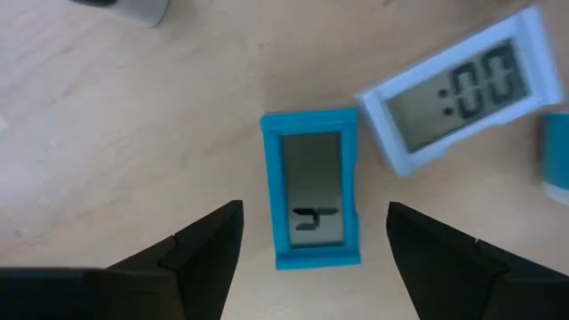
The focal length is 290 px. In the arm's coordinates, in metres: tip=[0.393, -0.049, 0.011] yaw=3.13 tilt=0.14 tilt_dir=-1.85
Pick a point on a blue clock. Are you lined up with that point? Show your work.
Blue clock: pixel (311, 188)
Spot straight below the gripper: (310, 204)
Offset right in the picture ≈ 0.000 m
Offset up in the picture ≈ 0.007 m
Picture right, in the arm's axes = (cos(yaw), sin(yaw)) = (cos(3.13), sin(3.13)) = (-1.000, 0.012)
Picture up, in the arm's axes = (-sin(yaw), cos(yaw)) = (-0.012, -1.000)
Move = offset right × picture right + offset up × picture up = 0.000 × (-1.000, 0.012) + 0.007 × (-0.012, -1.000) = (0.000, -0.007) m
Target = tip + move = (0.393, -0.049) + (0.000, -0.007) = (0.393, -0.056) m
Distance to move = √(0.000² + (-0.007)²) = 0.007 m
Lined up (within 0.02 m)? 0.007 < 0.02, so yes
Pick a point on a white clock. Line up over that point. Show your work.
White clock: pixel (461, 92)
Spot straight below the gripper: (310, 204)
Offset right in the picture ≈ 0.055 m
Offset up in the picture ≈ 0.045 m
Picture right, in the arm's axes = (cos(yaw), sin(yaw)) = (cos(3.13), sin(3.13)) = (-1.000, 0.012)
Picture up, in the arm's axes = (-sin(yaw), cos(yaw)) = (-0.012, -1.000)
Move = offset right × picture right + offset up × picture up = 0.055 × (-1.000, 0.012) + 0.045 × (-0.012, -1.000) = (-0.056, -0.044) m
Target = tip + move = (0.393, -0.049) + (-0.056, -0.044) = (0.337, -0.093) m
Distance to move = √((-0.056)² + (-0.044)²) = 0.071 m
Lined up to begin with (within 0.02 m)? 0.071 ≥ 0.02, so no
